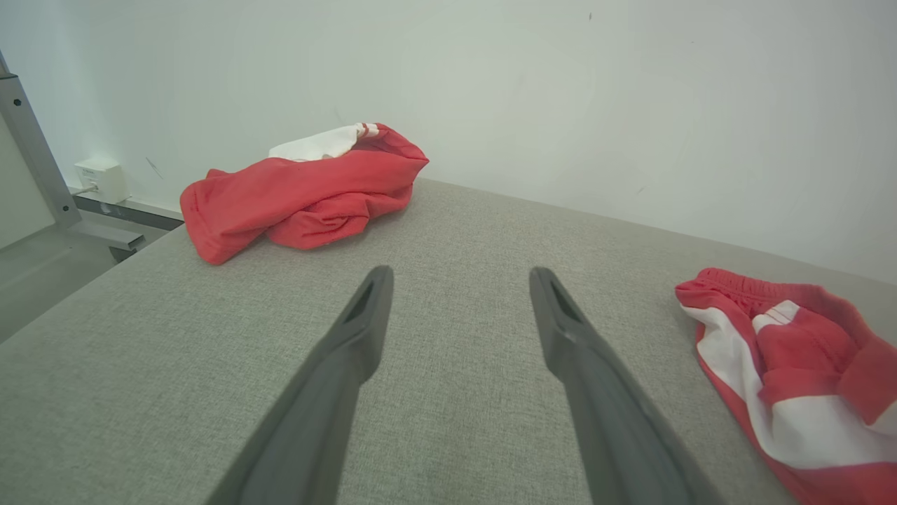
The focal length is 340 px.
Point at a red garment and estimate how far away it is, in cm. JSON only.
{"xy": [302, 189], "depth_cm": 29.4}
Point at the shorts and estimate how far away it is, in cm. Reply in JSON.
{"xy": [785, 365], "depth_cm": 21.3}
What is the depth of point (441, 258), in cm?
31.3
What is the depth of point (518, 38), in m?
0.535
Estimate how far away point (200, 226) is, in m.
0.308
